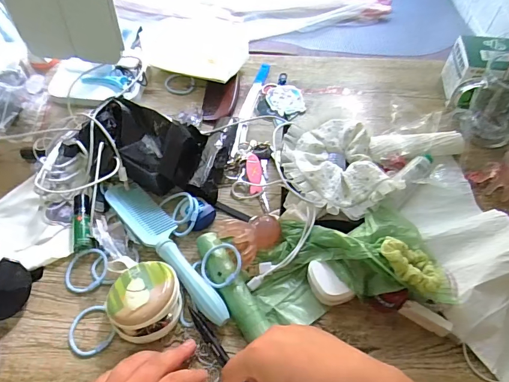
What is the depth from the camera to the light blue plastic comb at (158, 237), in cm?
42.5
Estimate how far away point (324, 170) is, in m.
0.439
